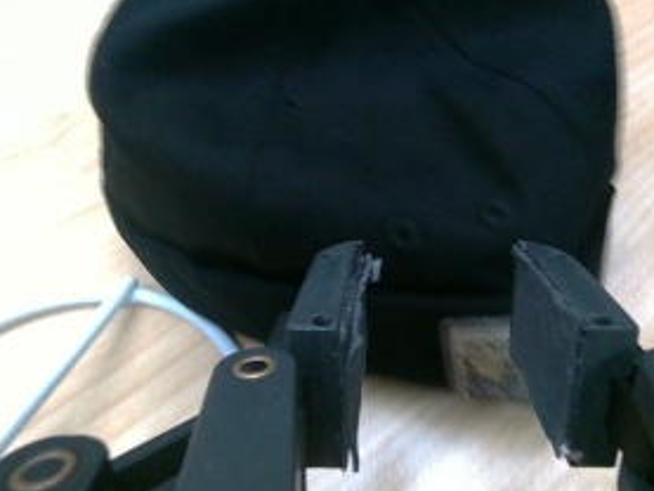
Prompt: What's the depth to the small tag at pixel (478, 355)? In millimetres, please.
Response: Approx. 126 mm.

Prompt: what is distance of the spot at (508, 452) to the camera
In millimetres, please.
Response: Approx. 142 mm.

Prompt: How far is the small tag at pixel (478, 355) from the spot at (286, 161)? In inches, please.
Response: Approx. 2.7 in.

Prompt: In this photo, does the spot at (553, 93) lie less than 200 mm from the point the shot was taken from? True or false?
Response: True.

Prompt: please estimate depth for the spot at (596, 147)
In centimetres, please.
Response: Approx. 12.3 cm.

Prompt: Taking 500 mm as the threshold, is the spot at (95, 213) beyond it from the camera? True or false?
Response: False.

